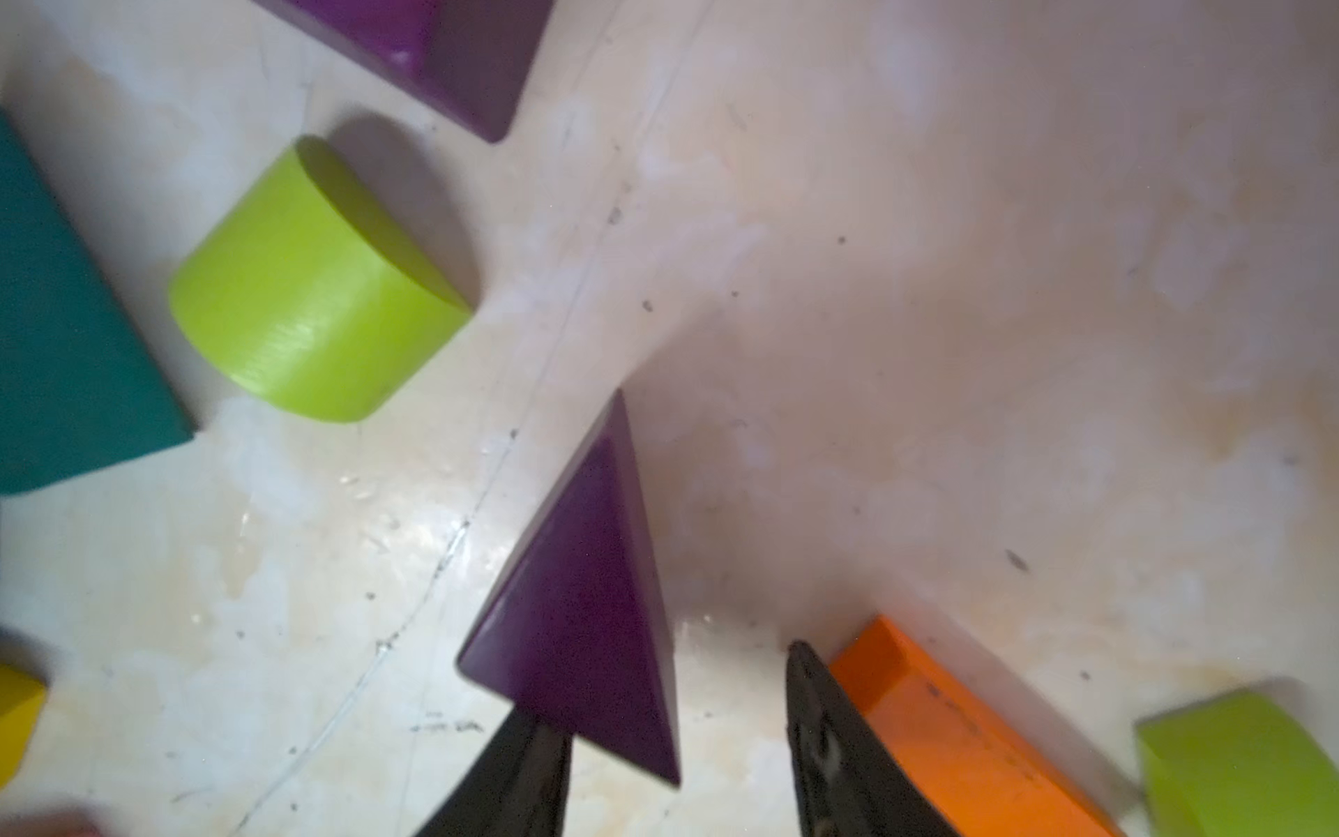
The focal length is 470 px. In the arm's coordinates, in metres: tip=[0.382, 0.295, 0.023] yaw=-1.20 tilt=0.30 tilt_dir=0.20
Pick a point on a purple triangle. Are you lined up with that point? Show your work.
Purple triangle: pixel (569, 646)
Spot straight below the gripper: (671, 654)
Gap right in the image ~ -0.016 m
Gap up in the image ~ 0.025 m
Image right, in the arm's axes = (cos(yaw), sin(yaw)) = (cos(-1.20), sin(-1.20)) = (0.362, -0.932)
Image up, in the arm's axes = (-sin(yaw), cos(yaw)) = (0.932, 0.362)
Move = gap right * image right + gap up * image up = -0.016 * (0.362, -0.932) + 0.025 * (0.932, 0.362) = (0.018, 0.024) m
New position = tip + move = (0.382, 0.295) + (0.018, 0.024) = (0.400, 0.319) m
Distance to move = sqrt(0.018**2 + 0.024**2) = 0.030 m
Lined up (within 0.02 m)? 0.030 >= 0.02, so no
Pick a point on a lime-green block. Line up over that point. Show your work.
Lime-green block: pixel (1224, 794)
Spot straight below the gripper: (671, 654)
Gap right in the image ~ 0.117 m
Gap up in the image ~ -0.025 m
Image right, in the arm's axes = (cos(yaw), sin(yaw)) = (cos(-1.20), sin(-1.20)) = (0.362, -0.932)
Image up, in the arm's axes = (-sin(yaw), cos(yaw)) = (0.932, 0.362)
Move = gap right * image right + gap up * image up = 0.117 * (0.362, -0.932) + (-0.025) * (0.932, 0.362) = (0.019, -0.118) m
New position = tip + move = (0.382, 0.295) + (0.019, -0.118) = (0.401, 0.177) m
Distance to move = sqrt(0.019**2 + (-0.118)**2) = 0.120 m
Lined up to begin with (within 0.02 m)? 0.120 >= 0.02, so no
